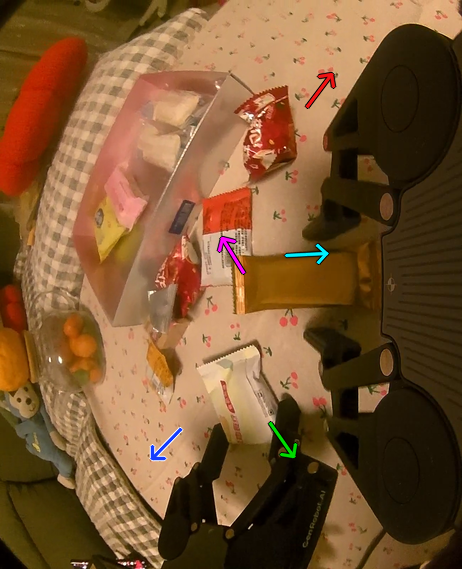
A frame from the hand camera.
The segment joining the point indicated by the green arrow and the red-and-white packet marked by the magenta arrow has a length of 15.8 centimeters.
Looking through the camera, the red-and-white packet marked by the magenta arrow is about 20.0 centimeters away.
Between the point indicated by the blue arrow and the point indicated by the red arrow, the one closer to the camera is the point indicated by the red arrow.
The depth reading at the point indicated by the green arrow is 12.5 centimeters.
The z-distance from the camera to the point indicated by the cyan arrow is 13.6 centimeters.
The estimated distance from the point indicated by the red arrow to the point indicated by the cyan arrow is 15.5 centimeters.
